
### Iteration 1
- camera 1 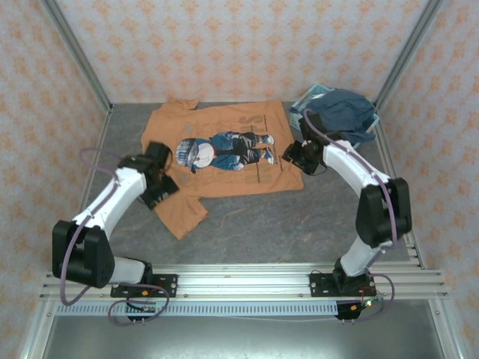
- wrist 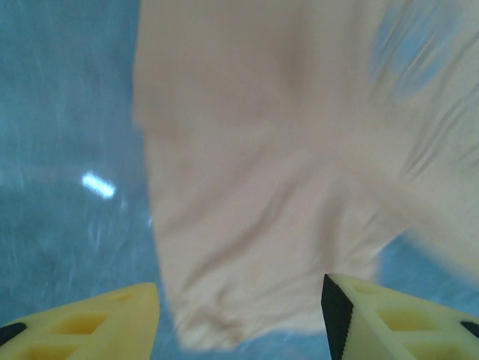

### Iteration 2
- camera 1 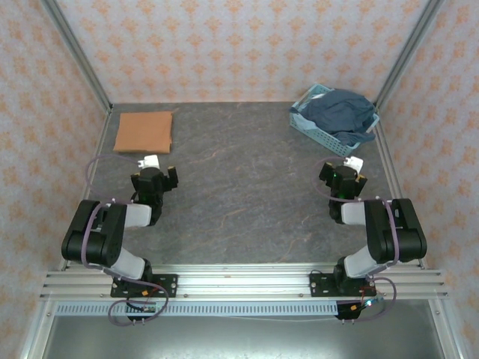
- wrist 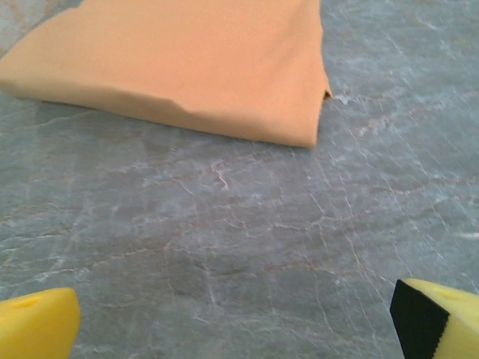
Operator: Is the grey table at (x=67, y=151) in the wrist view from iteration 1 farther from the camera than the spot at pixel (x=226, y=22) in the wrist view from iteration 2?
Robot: no
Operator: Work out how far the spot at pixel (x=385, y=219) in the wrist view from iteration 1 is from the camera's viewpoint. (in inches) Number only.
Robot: 7.5
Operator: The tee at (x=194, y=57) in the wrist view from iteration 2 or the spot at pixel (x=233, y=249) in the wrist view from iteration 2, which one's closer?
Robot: spot at pixel (x=233, y=249) in the wrist view from iteration 2
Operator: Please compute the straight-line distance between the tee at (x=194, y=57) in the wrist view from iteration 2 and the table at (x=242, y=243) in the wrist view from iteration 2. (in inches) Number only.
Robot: 5.2
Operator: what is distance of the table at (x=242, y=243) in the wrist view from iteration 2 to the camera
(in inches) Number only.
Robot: 6.5
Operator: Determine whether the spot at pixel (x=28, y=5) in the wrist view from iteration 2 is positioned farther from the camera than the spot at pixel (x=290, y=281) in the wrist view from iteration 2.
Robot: yes
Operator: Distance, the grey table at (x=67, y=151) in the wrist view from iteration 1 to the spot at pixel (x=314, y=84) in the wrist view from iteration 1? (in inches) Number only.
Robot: 5.6
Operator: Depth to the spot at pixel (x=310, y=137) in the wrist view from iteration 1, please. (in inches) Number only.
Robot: 6.8
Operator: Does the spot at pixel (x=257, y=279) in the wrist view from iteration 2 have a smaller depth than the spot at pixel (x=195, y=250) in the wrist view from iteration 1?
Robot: yes
